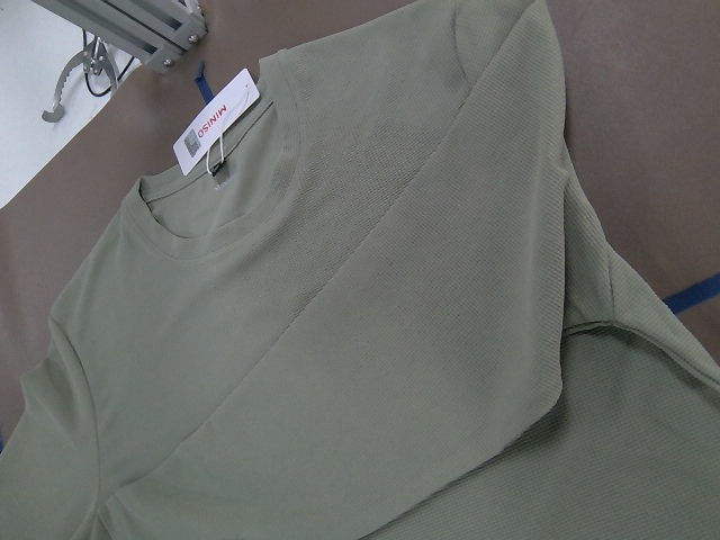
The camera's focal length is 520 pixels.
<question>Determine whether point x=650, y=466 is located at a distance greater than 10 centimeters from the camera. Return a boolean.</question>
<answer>true</answer>
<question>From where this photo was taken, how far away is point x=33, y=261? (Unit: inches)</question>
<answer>21.7 inches</answer>
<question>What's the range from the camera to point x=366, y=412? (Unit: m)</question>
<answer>0.354 meters</answer>
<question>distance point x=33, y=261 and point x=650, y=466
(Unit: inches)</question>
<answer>23.0 inches</answer>
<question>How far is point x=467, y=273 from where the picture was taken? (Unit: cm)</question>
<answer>33.2 centimeters</answer>
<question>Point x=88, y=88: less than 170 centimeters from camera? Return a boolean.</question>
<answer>true</answer>
